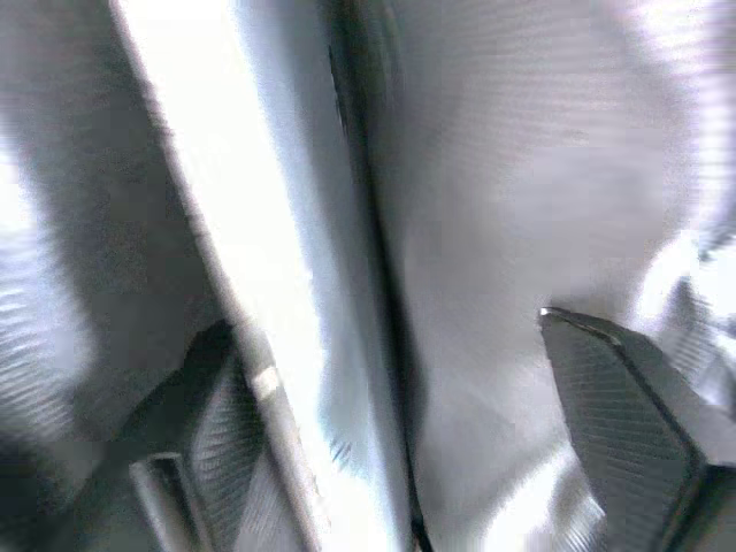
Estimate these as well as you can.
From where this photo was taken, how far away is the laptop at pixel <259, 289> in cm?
Roughly 7.3cm from the viewpoint.
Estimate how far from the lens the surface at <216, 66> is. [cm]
Its depth is about 6.3cm.
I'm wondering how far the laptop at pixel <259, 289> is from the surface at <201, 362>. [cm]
Roughly 1.6cm in a straight line.
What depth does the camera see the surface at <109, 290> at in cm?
Close to 7.7cm.
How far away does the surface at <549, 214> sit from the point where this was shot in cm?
9.0cm from the camera.
